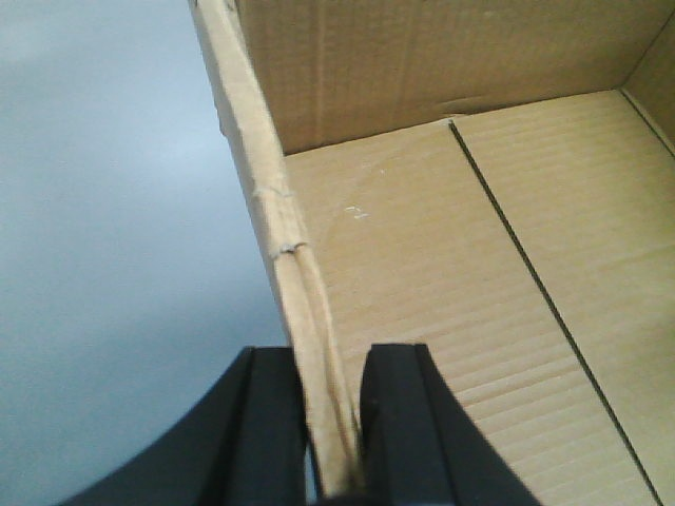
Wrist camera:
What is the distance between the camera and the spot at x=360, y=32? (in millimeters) roughly 270 mm
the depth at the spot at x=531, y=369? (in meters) roughly 0.290 m
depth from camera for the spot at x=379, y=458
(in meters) roughly 0.074 m
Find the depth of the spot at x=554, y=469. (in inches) roughly 10.5 in
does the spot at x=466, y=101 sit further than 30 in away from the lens no
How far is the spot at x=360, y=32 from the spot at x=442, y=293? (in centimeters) roughly 15.3 cm
